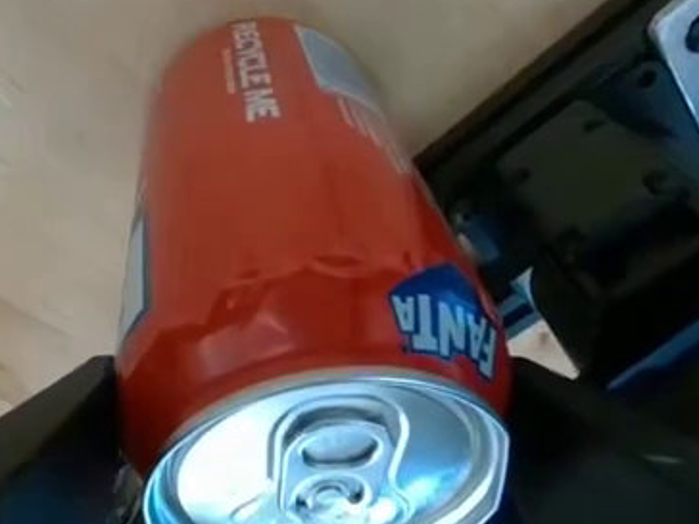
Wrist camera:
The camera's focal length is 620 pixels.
### What is the depth separation between the spot at pixel x=398, y=248 and the spot at pixel x=515, y=212, the farther of the two in m?
0.090 m

### Let me check the distance from the spot at pixel x=461, y=331 to the spot at pixel x=655, y=359. Use m.
0.073 m

### From the camera's point of view, is the spot at pixel x=312, y=171 more than 0.04 m away?
yes

### From where the camera is, is the spot at pixel x=655, y=359 the more distant one compared to the spot at pixel x=214, y=231?
yes

### How far from the spot at pixel x=559, y=515 is the spot at pixel x=214, y=231 in m?
0.064 m

### Tell me how far into the scene the spot at pixel x=559, y=515 sits, measured from the camera. Use m.
0.091 m

### What distance is the spot at pixel x=461, y=331 from the camera at in m?
0.089 m

### Please compute the straight-line distance between the spot at pixel x=515, y=212 and the spot at pixel x=398, y=248. Use m.
0.098 m

